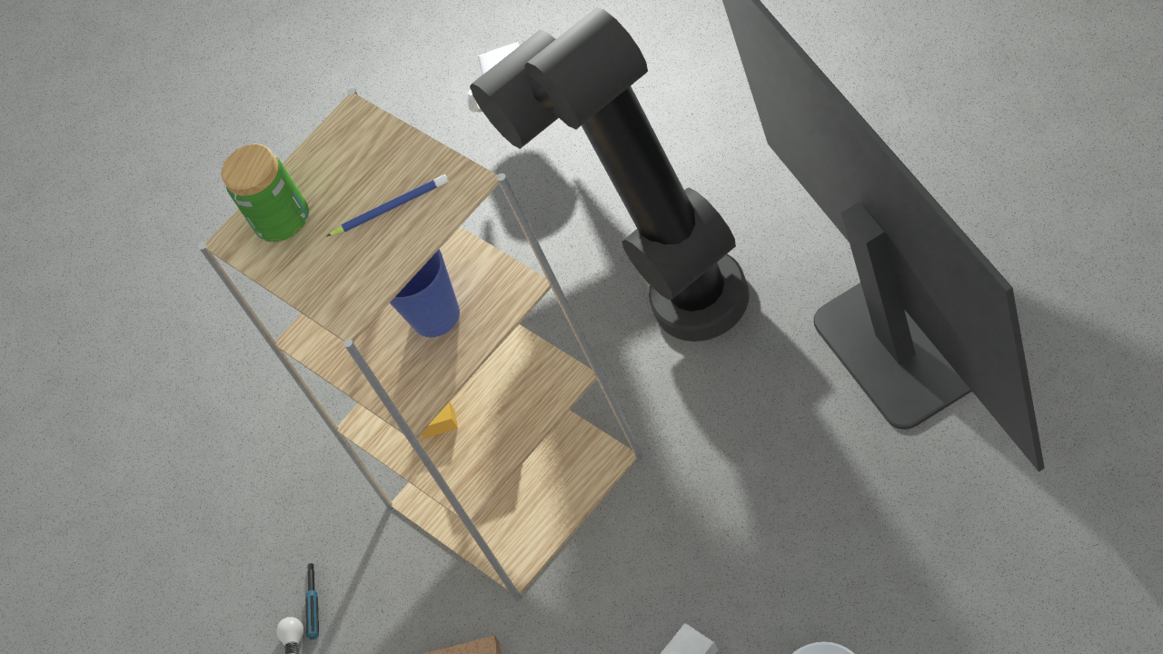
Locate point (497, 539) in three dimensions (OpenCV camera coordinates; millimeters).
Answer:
(-106, 269, 2653)

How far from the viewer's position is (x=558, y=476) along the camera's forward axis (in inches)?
105.49

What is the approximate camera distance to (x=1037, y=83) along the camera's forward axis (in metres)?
2.82

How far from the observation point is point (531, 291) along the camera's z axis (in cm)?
234.8

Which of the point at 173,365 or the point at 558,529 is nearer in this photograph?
the point at 558,529

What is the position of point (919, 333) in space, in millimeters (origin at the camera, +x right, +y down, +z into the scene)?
(426, 9, 2646)

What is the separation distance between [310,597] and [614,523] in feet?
1.32

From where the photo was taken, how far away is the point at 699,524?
259.3 centimetres

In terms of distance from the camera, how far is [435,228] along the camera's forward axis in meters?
2.17

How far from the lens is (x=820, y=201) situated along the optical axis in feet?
8.68

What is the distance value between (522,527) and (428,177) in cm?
60.8

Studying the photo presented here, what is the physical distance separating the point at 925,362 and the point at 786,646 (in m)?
0.41

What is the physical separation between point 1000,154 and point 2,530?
144.7 centimetres

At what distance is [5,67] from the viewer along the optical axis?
338.6 centimetres

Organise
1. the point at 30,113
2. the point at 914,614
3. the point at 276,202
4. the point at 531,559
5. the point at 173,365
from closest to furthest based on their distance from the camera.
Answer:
the point at 276,202
the point at 914,614
the point at 531,559
the point at 173,365
the point at 30,113

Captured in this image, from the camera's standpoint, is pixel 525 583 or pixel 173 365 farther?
pixel 173 365

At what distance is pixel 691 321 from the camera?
107.02 inches

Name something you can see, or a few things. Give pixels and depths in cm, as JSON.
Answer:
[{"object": "screwdriver", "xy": [312, 606], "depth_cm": 265.9}, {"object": "pen", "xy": [391, 204], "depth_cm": 219.6}]
